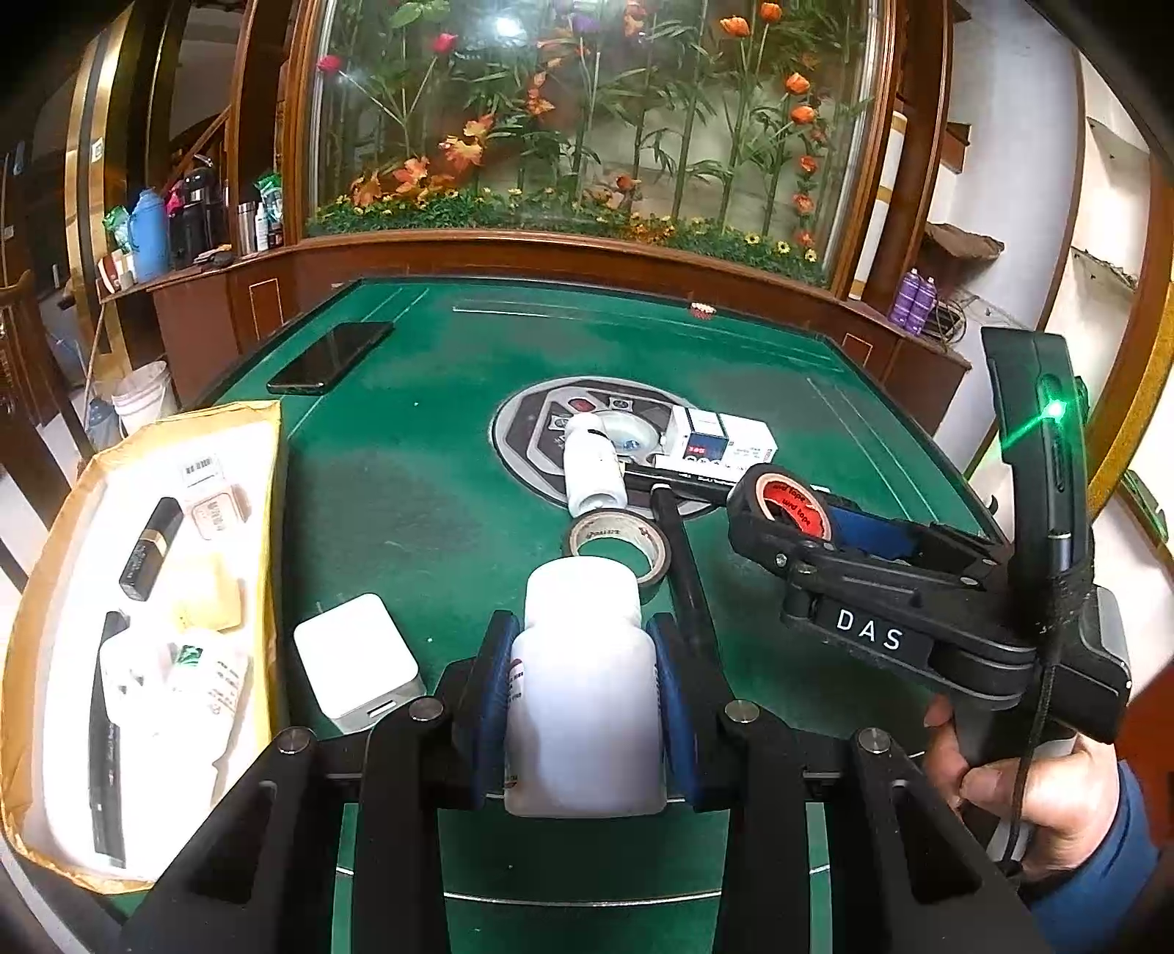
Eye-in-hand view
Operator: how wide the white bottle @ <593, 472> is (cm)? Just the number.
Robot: 3
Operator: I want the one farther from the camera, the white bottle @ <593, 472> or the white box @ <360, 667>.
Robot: white bottle
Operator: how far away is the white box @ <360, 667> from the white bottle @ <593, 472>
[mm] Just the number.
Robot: 161
